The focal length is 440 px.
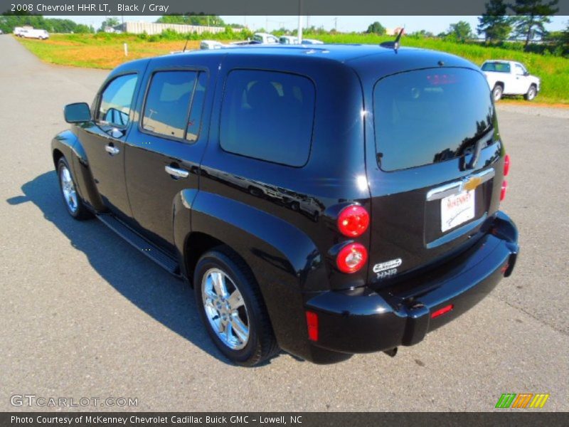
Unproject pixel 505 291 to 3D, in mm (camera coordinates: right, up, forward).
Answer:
(1788, -631, 3525)

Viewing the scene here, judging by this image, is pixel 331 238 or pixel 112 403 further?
pixel 112 403

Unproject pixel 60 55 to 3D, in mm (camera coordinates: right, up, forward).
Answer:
(-18707, 13235, 36406)

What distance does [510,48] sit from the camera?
4912 centimetres

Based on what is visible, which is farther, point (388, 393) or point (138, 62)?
point (138, 62)

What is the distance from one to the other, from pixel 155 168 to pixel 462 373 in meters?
2.45

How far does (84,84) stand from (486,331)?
62.8 ft

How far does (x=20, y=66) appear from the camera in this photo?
26.5 m

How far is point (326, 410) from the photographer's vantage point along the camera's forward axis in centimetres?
241

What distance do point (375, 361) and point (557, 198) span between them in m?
4.47

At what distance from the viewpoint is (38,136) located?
9305 mm

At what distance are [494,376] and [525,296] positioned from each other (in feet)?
3.60

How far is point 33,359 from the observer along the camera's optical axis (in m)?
2.82

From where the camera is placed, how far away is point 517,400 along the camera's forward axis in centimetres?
245

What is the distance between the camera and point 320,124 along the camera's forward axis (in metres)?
2.12

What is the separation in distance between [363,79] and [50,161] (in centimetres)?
689

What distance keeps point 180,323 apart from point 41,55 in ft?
129

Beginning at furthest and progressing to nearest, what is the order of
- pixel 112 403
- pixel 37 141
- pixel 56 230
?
pixel 37 141, pixel 56 230, pixel 112 403

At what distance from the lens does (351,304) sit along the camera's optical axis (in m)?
2.08

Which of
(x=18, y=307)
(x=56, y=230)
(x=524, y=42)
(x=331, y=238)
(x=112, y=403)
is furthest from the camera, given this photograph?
(x=524, y=42)

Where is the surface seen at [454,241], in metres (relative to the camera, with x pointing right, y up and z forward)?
(0.98, -0.16, 2.53)

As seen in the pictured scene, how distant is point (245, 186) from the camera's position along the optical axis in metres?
2.41

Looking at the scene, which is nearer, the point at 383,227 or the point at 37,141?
the point at 383,227
